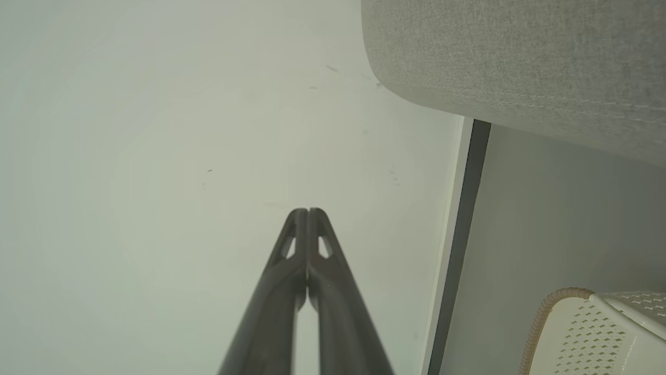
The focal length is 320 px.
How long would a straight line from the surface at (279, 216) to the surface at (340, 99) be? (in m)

0.267

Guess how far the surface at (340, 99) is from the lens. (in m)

0.597

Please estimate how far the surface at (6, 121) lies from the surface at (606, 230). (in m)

0.983

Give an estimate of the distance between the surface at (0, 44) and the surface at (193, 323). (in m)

0.641

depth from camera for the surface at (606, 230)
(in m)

0.450

